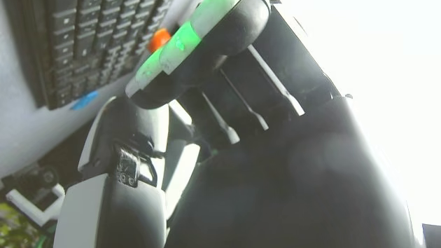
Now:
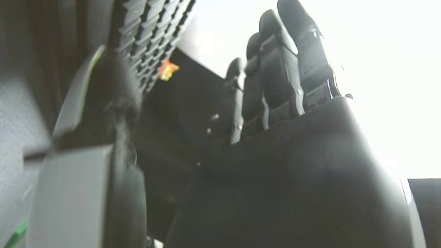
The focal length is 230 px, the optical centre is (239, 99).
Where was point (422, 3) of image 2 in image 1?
[431, 27]
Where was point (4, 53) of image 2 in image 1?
out of view
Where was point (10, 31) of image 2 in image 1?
out of view
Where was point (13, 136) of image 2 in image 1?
out of view
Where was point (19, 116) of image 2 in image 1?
out of view
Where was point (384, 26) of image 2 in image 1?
[390, 44]
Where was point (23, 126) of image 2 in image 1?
out of view
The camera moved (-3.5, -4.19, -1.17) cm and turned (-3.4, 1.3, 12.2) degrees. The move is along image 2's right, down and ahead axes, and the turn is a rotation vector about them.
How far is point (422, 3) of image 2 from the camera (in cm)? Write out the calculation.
In image 1: (431, 27)
Lens distortion: small
Without the rotation = (431, 27) rotated by (3.4, -1.3, -12.2) degrees = (406, -26)
Parallax in y = -26 - 3 = -29 px
Pixels from centre = -26 - 99 = -125 px
Depth = (focal length × move down - pixels from centre × move ahead) / parallax = (230 × (-4.19) - (-125) × (-1.17)) / (-29) = (-963.7 - 146.25) / (-29) = -1109.95 / (-29) = 38.3 cm
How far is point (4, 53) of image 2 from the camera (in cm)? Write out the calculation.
In image 1: out of view, so can't triangulate
Depth by eye ≈ 8.9 cm
